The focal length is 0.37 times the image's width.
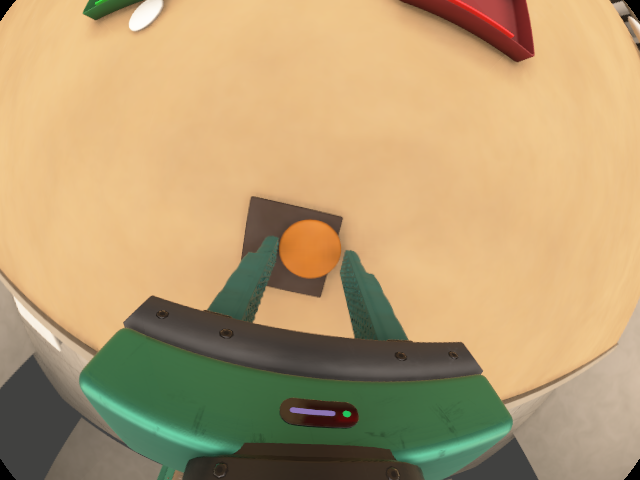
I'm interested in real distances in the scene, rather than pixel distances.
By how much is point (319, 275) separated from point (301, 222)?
0.184ft

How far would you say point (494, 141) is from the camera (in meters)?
0.197

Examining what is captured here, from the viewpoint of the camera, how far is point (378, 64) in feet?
0.578

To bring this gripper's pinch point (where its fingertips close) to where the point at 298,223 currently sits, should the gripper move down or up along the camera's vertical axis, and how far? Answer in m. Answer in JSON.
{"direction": "up", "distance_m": 0.029}

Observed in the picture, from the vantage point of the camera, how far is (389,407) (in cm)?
4.9

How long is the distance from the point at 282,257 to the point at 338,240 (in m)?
0.056

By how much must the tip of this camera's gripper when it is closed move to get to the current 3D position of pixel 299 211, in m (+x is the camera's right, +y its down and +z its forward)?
(-0.010, -0.041, 0.007)

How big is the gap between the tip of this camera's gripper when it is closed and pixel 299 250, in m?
0.018

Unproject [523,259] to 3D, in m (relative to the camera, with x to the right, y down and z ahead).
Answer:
(0.290, 0.028, 0.243)

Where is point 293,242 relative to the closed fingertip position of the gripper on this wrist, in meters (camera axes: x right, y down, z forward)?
(-0.016, -0.012, 0.011)

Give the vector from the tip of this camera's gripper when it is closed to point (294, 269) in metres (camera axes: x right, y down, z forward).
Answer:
(-0.016, 0.015, 0.019)

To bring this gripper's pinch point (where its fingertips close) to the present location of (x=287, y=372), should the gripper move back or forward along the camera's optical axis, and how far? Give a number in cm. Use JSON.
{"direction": "back", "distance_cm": 15.0}

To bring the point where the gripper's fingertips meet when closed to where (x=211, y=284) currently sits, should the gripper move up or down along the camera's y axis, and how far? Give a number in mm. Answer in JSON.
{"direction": "down", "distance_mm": 36}

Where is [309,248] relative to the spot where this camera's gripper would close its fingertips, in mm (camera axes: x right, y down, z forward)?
(-1, -6, 13)

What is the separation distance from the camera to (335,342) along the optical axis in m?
0.073

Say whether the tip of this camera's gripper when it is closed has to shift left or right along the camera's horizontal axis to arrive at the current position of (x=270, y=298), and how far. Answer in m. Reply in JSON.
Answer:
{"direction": "left", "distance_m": 0.046}

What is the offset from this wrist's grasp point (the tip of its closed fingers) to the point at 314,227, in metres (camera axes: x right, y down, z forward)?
(0.004, -0.026, 0.007)

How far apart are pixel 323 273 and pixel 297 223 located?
0.056 metres

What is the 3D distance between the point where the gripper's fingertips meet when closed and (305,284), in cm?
4.4

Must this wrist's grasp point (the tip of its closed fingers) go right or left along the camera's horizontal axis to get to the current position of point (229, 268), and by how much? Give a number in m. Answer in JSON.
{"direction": "left", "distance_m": 0.088}
